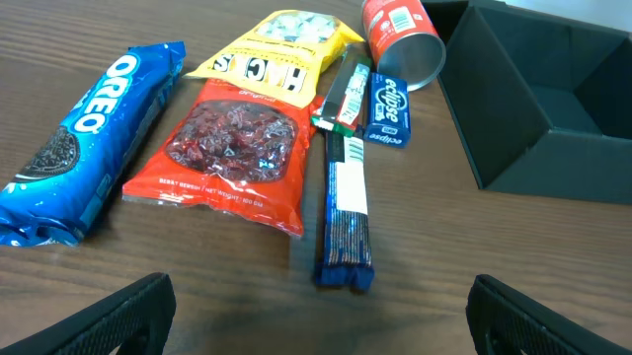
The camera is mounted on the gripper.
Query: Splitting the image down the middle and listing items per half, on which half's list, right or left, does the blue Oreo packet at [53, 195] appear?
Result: left
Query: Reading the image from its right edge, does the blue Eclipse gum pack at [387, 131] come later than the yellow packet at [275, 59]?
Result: no
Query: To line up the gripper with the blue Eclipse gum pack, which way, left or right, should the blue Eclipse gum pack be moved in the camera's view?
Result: left
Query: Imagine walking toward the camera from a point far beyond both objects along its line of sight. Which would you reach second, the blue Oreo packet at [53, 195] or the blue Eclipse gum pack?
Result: the blue Oreo packet
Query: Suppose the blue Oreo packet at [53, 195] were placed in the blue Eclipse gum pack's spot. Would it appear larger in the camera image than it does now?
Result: no
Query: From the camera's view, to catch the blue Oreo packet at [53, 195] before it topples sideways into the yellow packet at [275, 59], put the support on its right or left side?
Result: right
